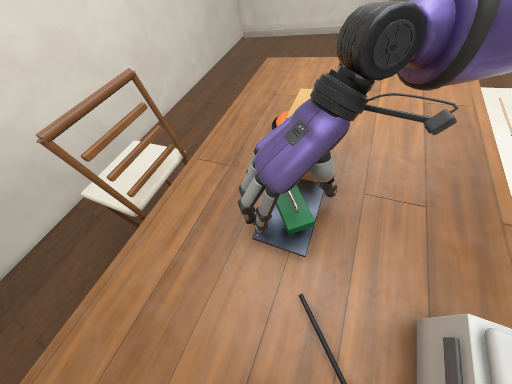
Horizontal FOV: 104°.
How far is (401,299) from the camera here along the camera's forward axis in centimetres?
39.4

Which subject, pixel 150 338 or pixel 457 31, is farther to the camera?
pixel 150 338

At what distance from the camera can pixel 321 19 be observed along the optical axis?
2.92m

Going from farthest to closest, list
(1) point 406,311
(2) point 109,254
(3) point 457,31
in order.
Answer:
(2) point 109,254
(1) point 406,311
(3) point 457,31

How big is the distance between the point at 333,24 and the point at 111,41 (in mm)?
2876

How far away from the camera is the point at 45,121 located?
1.48m

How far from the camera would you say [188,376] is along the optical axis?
1.254 ft

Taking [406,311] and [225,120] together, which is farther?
[225,120]

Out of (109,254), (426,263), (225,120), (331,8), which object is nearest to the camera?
(426,263)

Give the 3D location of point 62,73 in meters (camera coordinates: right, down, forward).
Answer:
(-1.464, -0.896, 1.504)

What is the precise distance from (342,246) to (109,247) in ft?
5.39

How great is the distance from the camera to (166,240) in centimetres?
56.1

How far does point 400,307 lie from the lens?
387 millimetres

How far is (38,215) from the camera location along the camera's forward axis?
156.6 centimetres

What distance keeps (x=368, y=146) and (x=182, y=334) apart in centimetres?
71.3

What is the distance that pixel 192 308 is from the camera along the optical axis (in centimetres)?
44.9

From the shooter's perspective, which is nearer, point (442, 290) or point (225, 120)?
point (442, 290)

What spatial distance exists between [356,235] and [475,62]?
355 millimetres

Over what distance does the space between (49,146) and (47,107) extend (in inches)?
52.57

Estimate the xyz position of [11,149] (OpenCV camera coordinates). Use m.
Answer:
(-1.673, -0.291, 1.360)

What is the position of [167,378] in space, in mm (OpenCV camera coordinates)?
(-172, 362, 386)

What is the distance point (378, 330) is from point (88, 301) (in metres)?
0.66

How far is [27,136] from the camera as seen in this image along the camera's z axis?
1.41m
